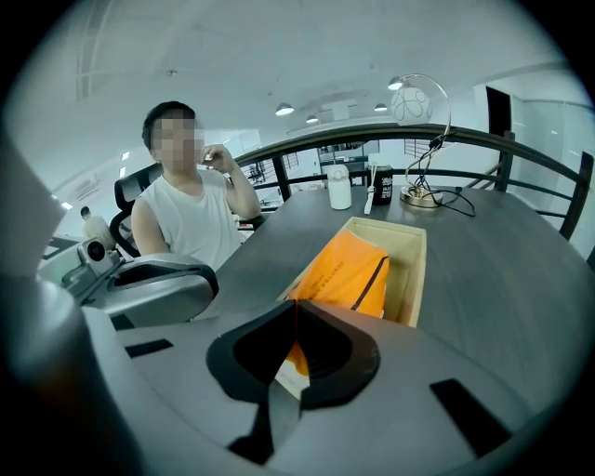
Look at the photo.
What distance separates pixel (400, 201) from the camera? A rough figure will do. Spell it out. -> Forty-one centimetres
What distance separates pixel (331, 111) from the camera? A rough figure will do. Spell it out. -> Four hundred nine centimetres
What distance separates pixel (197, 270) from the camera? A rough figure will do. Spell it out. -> Eight centimetres
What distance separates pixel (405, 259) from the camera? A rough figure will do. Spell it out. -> Nineteen centimetres
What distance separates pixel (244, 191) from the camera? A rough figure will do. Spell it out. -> Fifty-three centimetres
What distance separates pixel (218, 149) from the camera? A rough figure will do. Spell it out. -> Thirty-six centimetres
